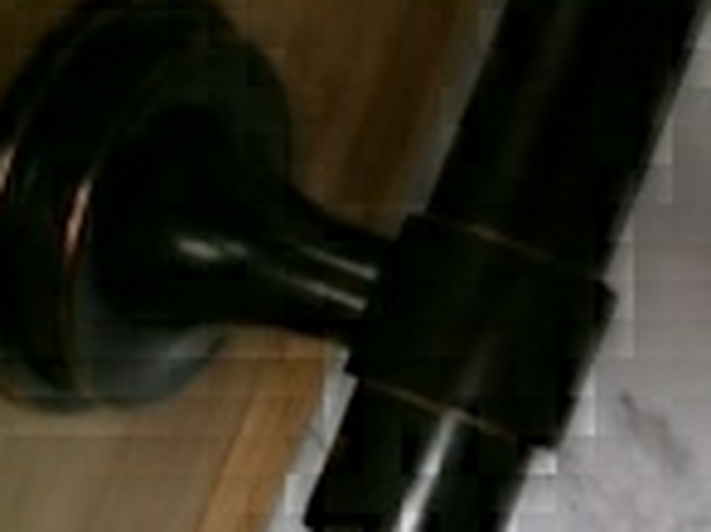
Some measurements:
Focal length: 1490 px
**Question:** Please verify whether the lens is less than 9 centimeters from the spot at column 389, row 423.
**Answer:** No

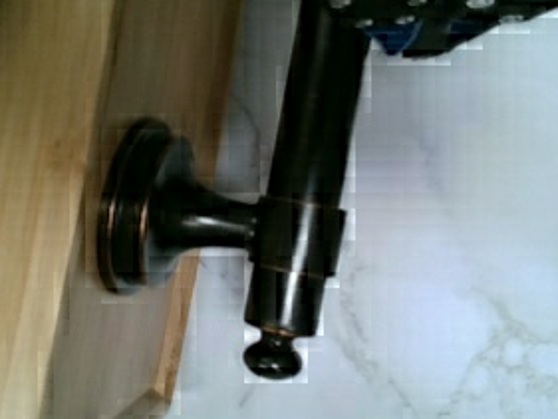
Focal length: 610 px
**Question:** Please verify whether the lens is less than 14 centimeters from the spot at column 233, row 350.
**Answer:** No

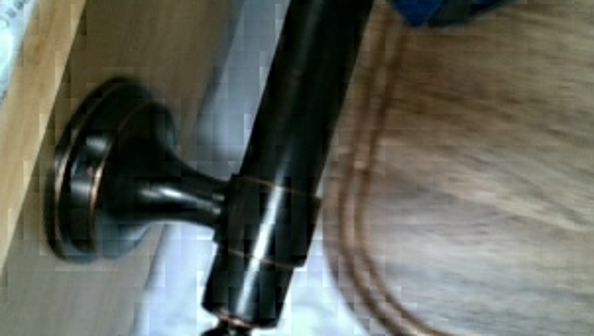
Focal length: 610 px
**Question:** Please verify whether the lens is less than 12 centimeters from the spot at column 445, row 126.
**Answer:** No

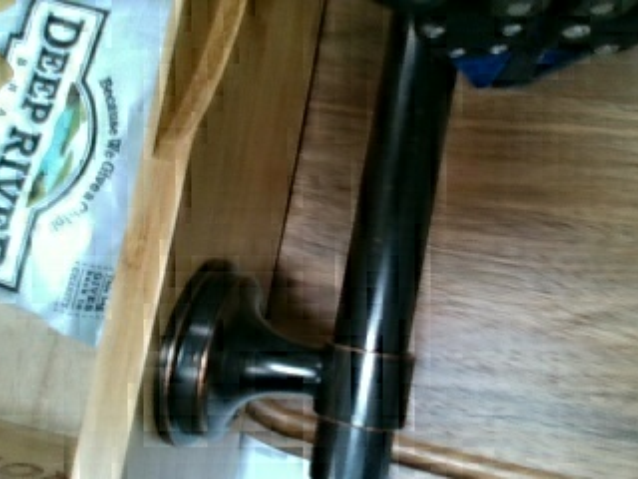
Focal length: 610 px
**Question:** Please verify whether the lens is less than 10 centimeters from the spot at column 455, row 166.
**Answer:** No

